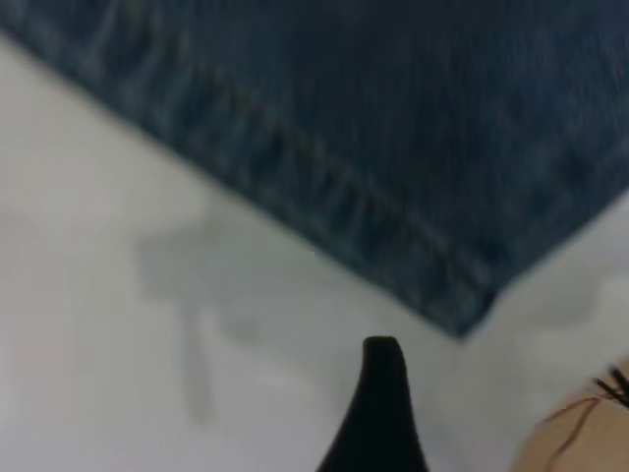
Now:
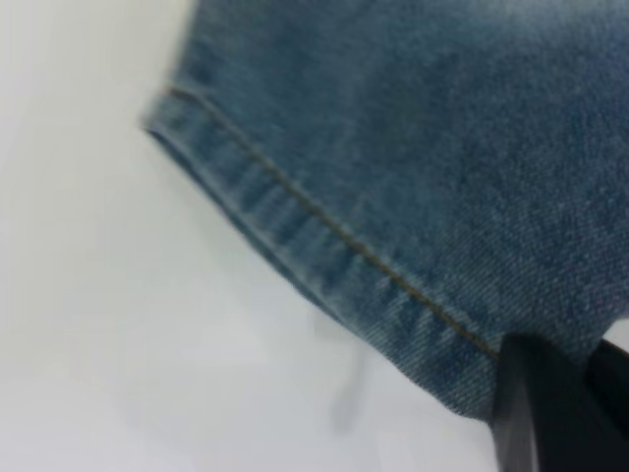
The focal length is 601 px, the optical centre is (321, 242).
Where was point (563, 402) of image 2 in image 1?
on the gripper
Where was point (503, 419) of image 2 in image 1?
on the gripper
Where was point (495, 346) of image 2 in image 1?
on the gripper
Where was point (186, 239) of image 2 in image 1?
out of view
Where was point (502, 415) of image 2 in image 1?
on the gripper
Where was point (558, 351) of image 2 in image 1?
on the gripper
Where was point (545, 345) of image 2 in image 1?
on the gripper
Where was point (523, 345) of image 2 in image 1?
on the gripper
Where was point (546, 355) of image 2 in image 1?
on the gripper
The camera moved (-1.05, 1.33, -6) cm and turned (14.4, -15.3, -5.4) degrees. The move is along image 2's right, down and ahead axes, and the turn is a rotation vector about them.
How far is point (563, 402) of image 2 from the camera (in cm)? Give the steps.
Same point in image 1: it moves with the camera, so can't triangulate
Estimated depth: about 9.9 cm
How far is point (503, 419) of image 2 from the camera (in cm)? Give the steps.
Same point in image 1: it moves with the camera, so can't triangulate
Estimated depth: about 11.3 cm
